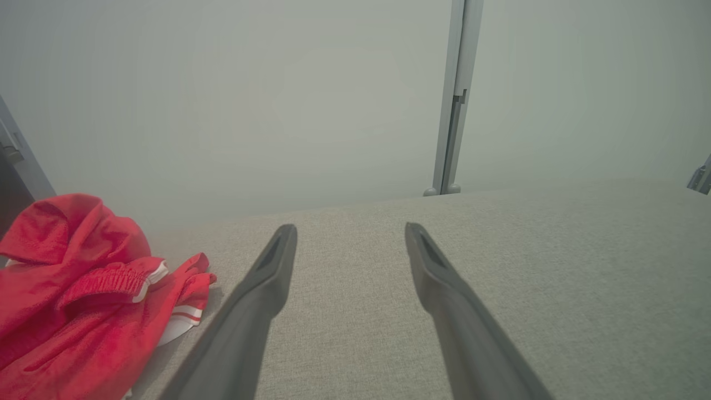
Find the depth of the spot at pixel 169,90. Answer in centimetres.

57.1 centimetres

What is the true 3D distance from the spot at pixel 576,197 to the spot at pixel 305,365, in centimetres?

50.0 centimetres

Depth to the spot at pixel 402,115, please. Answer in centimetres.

67.9 centimetres

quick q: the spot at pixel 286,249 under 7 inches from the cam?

Yes

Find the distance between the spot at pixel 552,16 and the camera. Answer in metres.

0.610 metres

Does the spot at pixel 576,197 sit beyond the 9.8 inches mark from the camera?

Yes

